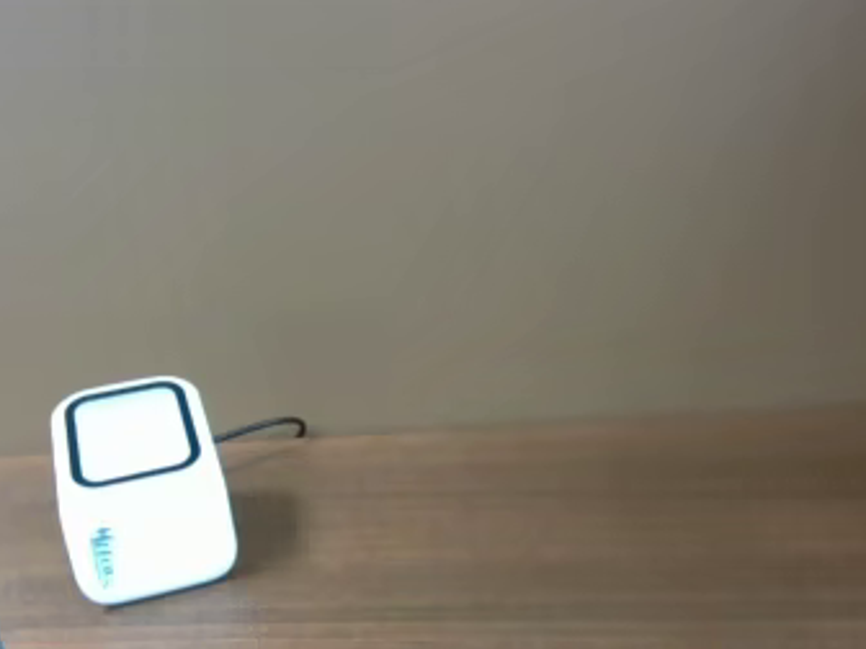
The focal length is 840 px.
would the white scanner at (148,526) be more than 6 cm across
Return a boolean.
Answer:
True
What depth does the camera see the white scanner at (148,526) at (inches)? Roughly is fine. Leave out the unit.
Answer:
18
